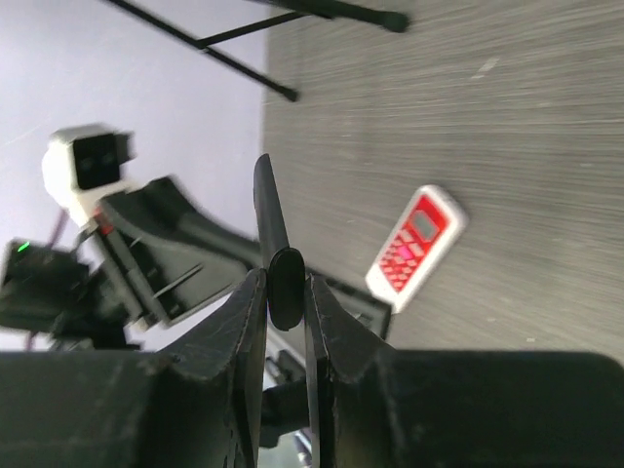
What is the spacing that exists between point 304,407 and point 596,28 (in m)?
0.501

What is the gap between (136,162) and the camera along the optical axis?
681 mm

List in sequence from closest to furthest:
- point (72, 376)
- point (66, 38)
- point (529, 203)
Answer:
point (72, 376), point (529, 203), point (66, 38)

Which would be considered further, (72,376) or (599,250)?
(599,250)

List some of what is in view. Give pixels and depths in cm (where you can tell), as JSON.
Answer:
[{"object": "red-and-white remote", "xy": [415, 245], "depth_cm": 39.4}, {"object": "thin black cover plate", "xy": [269, 210]}]

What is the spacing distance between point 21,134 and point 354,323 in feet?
2.229

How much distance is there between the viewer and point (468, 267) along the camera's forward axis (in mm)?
365

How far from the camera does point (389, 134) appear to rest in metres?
0.442

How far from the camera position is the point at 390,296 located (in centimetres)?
42.9

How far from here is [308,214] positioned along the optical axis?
23.14 inches

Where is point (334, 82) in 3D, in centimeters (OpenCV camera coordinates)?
(2.8, -18.7, 52.2)

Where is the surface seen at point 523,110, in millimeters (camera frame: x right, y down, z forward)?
(156, -92, 318)

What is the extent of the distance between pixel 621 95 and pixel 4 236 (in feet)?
2.442

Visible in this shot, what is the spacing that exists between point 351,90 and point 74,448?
504 mm

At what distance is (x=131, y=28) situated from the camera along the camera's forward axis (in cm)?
63.4

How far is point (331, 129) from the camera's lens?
532 millimetres

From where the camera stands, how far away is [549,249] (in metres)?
0.305
